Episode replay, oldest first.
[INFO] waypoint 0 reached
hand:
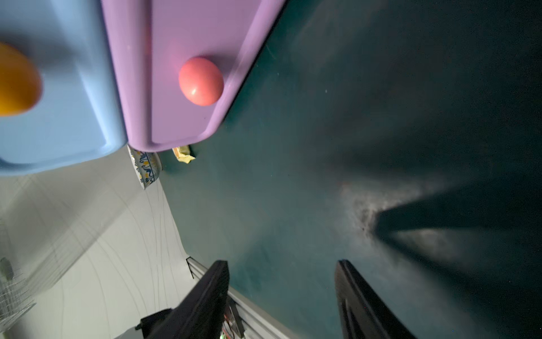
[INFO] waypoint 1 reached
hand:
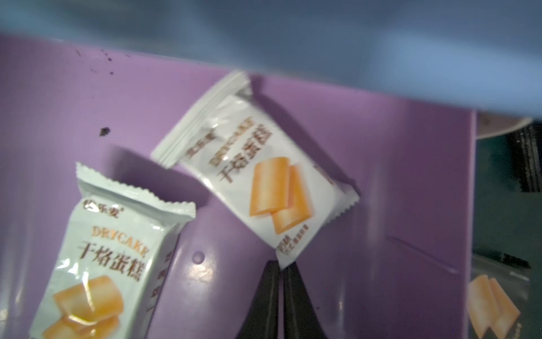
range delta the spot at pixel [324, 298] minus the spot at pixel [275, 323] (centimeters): 5
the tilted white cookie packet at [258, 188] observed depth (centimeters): 10
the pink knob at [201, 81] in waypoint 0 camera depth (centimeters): 10
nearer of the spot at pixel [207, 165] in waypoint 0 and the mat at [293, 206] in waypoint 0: mat at [293, 206] in waypoint 0
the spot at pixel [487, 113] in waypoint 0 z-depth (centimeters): 6
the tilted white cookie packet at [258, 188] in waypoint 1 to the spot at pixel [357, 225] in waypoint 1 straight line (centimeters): 7
